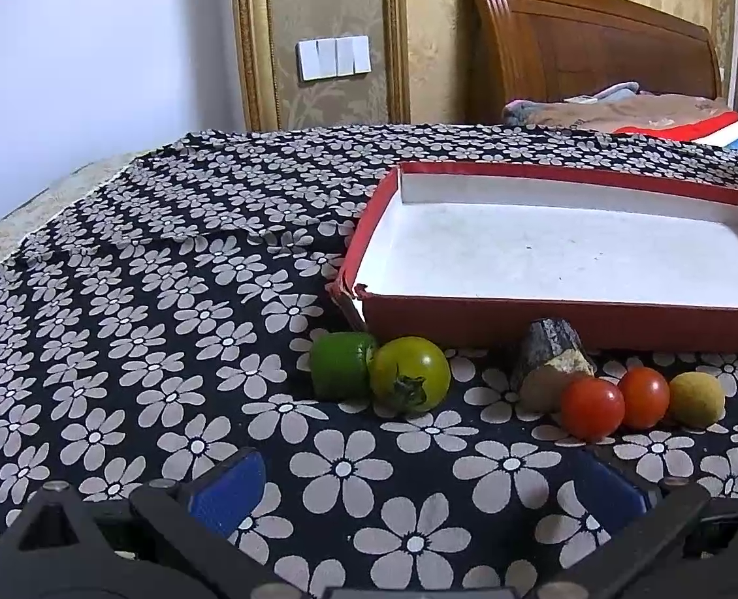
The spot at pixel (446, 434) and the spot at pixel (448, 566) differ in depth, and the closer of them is the spot at pixel (448, 566).
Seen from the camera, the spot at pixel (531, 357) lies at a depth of 19 cm.
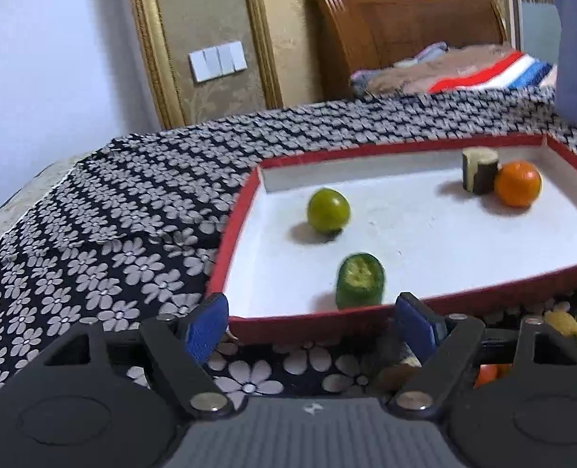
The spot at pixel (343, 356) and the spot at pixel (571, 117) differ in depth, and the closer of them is the spot at pixel (343, 356).
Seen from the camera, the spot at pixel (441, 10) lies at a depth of 142 cm.
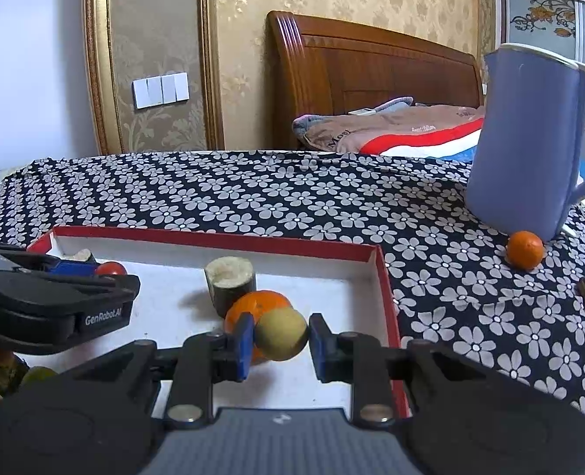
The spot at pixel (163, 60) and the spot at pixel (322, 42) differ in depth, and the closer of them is the spot at pixel (163, 60).
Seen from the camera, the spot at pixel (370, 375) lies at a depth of 7 cm.
